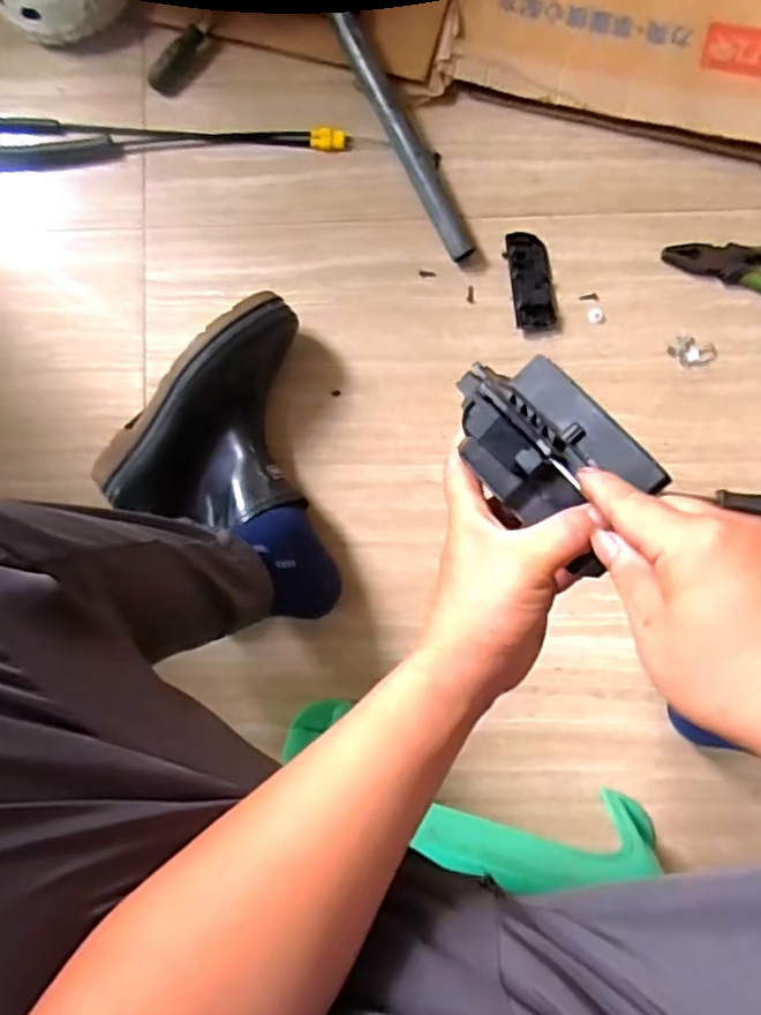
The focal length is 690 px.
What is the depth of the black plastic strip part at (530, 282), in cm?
67.9
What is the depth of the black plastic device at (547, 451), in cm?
36.6
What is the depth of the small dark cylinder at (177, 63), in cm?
71.3
